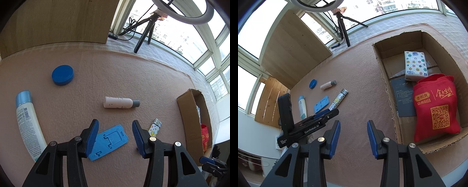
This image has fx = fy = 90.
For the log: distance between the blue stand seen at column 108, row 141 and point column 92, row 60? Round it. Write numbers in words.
nineteen centimetres

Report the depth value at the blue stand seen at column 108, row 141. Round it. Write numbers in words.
fourteen centimetres

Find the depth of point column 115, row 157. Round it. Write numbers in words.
thirteen centimetres

